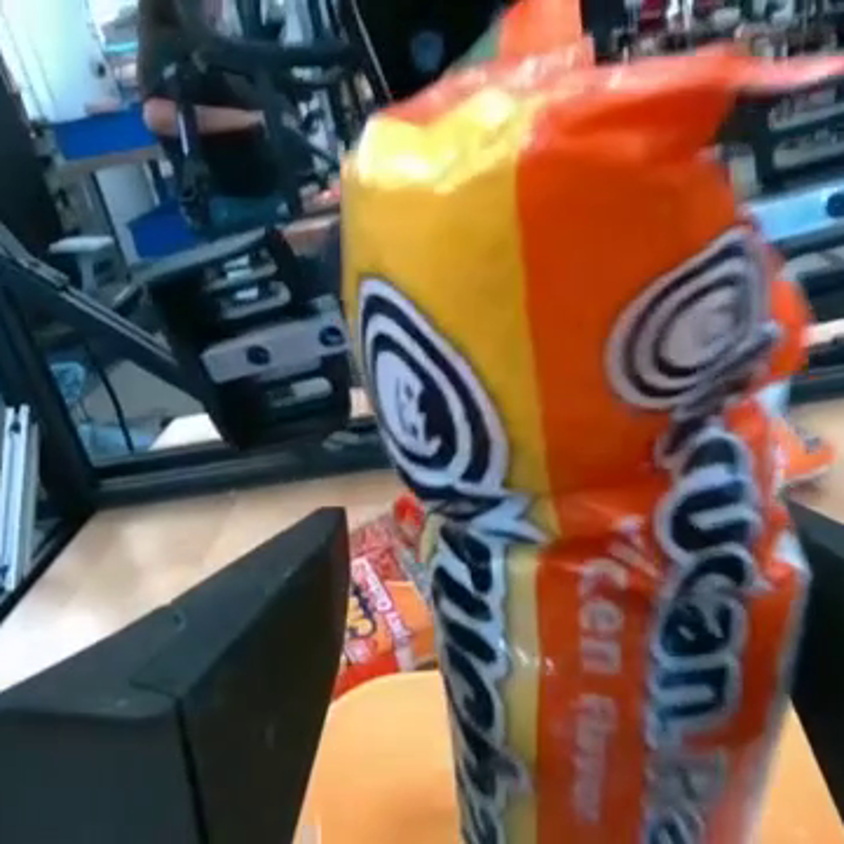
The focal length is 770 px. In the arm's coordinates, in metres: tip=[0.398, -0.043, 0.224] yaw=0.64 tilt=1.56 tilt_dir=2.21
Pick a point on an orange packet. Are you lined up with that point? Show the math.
Orange packet: pixel (601, 446)
Where the gripper would land if lowered straight down: below the picture
Gap right in the picture: about 0.007 m
Gap up in the picture: about -0.030 m, ignoring height (the point only appears above the landing spot because of the viewpoint)
Picture right, in the arm's axes = (cos(yaw), sin(yaw)) = (cos(0.64), sin(0.64)) = (0.802, 0.597)
Picture up, in the arm's axes = (-sin(yaw), cos(yaw)) = (-0.597, 0.802)
Move = gap right * picture right + gap up * picture up = 0.007 * (0.802, 0.597) + (-0.030) * (-0.597, 0.802) = (0.024, -0.020) m
Target = tip + move = (0.398, -0.043) + (0.024, -0.020) = (0.422, -0.063) m
Length of the move = sqrt(0.024^2 + (-0.020)^2) = 0.031 m
Lined up (within 0.02 m)? 0.031 >= 0.02, so no
